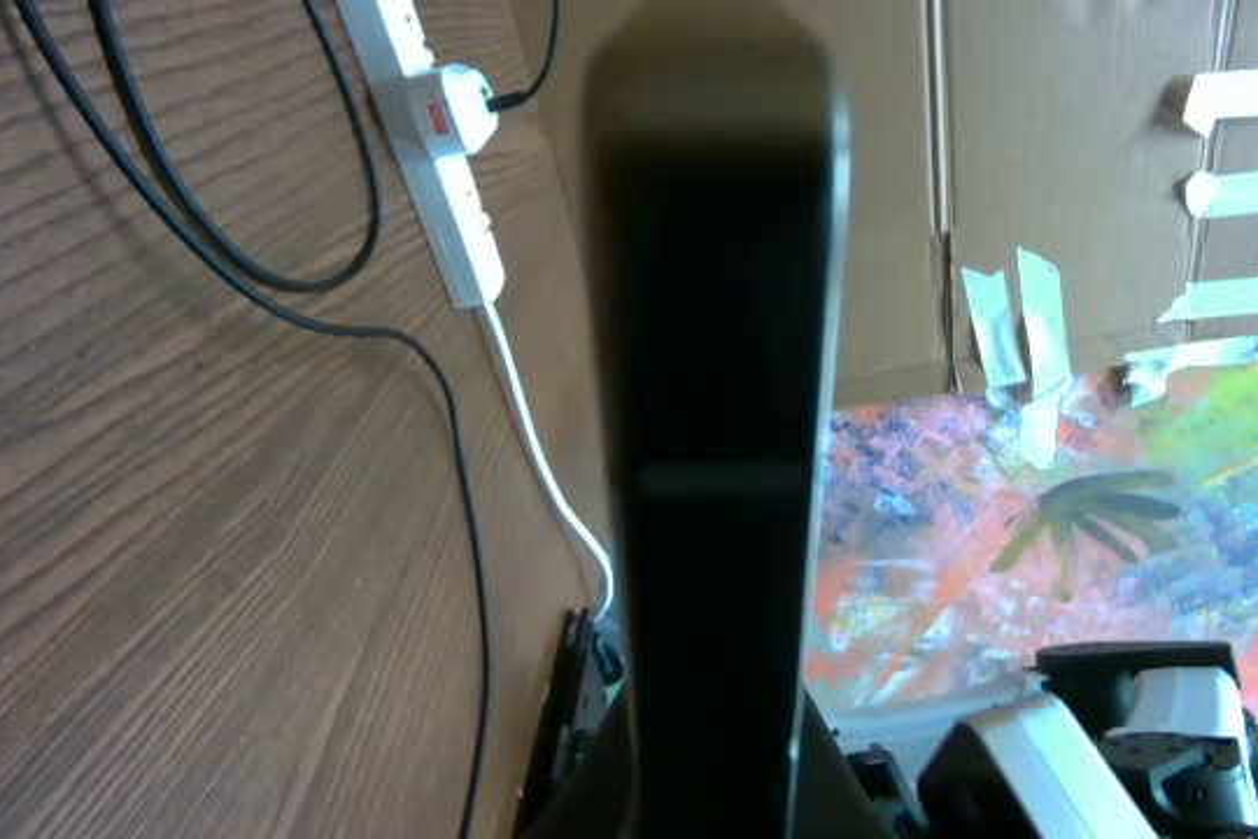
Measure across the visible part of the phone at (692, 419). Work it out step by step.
True size ≈ 1.5 cm
Edges: (604, 419), (825, 419)
Size in pixels = 825 - 604 = 221 px
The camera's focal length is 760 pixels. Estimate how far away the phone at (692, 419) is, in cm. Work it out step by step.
Depth = focal length × true size / size in pixels = 760 × 1.5 / 221 = 5.2 cm
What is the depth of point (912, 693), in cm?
134.9
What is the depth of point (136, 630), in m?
0.241
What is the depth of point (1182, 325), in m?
0.996
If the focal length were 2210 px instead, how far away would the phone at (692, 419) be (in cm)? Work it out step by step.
Depth = focal length × true size / size in pixels = 2210 × 1.5 / 221 = 15.0 cm
